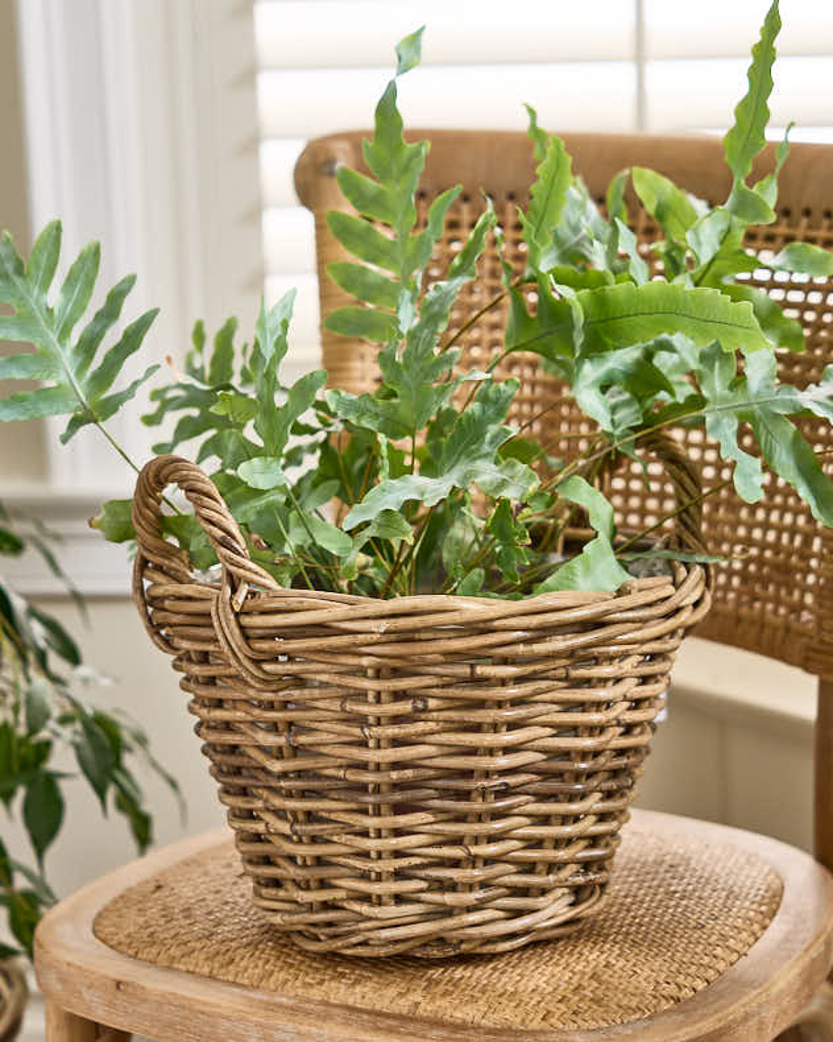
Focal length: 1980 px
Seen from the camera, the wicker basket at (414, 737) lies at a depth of one hundred ten centimetres.
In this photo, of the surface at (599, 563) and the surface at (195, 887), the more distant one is the surface at (195, 887).
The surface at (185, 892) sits one hundred thirty-four centimetres from the camera.
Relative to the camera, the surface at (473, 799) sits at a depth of one hundred twelve centimetres.
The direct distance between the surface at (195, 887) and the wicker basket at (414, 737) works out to thirty-one centimetres.
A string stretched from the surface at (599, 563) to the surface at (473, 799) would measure fifteen centimetres.
